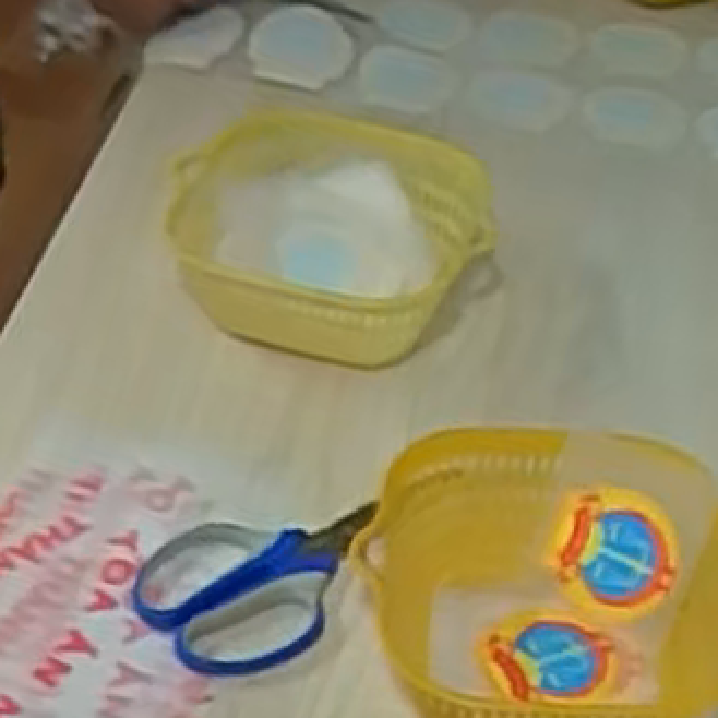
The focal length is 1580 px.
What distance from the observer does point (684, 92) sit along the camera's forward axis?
3.816 feet

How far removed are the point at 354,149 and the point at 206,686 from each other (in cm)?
37.3

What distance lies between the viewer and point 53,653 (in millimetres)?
738

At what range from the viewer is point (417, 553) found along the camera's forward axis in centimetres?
78.5

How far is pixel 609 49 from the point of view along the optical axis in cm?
118.4

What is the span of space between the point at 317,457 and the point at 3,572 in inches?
16.66

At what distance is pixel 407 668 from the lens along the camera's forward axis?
0.661 m

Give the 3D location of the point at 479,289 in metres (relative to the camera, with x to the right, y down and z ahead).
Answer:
(0.074, -0.043, 0.967)

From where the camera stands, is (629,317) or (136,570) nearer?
(136,570)

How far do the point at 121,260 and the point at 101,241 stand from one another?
22 mm

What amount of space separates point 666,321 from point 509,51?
0.323m

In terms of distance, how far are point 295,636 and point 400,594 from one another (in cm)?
8.8

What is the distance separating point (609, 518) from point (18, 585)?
284 mm

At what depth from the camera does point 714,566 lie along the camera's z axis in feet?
2.382

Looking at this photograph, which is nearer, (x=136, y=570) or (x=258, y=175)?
(x=136, y=570)

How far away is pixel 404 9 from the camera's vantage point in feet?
3.950

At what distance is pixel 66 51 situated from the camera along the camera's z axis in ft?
8.553

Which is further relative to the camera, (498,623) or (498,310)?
(498,310)

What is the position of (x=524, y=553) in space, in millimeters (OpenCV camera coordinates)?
(82, 96, 772)

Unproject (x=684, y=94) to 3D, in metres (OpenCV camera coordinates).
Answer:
(0.242, -0.197, 1.163)

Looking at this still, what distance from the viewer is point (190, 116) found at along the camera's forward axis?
1.174 metres
